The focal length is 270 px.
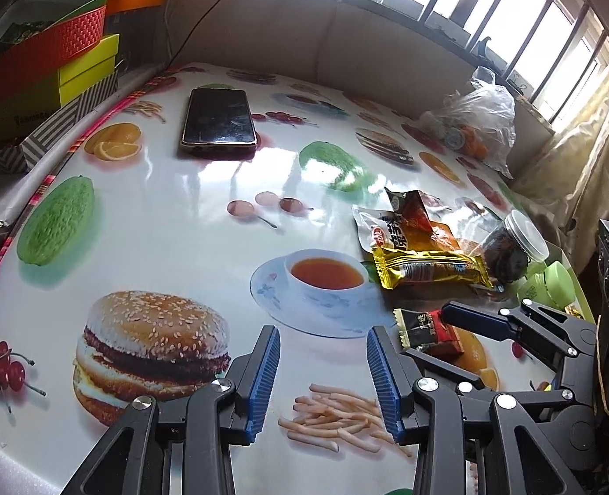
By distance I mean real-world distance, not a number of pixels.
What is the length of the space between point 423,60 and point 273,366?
0.65 m

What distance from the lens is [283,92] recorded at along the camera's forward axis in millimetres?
395

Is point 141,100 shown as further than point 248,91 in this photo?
No

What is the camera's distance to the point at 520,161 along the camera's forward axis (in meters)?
0.63

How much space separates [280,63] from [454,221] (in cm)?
45.3

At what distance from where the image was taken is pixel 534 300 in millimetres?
209

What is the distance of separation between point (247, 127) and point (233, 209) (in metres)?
0.12

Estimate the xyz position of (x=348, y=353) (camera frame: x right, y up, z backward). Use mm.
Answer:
(26, -64, -152)

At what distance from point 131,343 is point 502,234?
345 millimetres

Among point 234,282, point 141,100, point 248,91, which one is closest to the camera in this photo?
point 234,282

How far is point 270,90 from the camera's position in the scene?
38.6 centimetres

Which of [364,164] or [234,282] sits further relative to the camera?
[364,164]

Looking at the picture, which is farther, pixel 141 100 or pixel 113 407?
pixel 141 100

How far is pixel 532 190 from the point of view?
0.63 meters

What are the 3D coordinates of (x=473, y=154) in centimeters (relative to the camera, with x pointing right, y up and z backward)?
(37.6, 21.7, -49.8)

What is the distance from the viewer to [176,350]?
126 mm

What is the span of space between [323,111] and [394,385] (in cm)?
39.4

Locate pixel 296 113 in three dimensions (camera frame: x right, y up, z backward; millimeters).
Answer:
(-13, 188, -346)

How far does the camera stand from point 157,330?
0.13 meters

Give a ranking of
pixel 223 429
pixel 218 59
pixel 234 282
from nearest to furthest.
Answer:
1. pixel 223 429
2. pixel 234 282
3. pixel 218 59

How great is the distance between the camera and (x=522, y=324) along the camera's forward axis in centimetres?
13.1

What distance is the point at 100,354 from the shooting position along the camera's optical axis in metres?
0.11

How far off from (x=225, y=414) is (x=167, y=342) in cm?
7.8
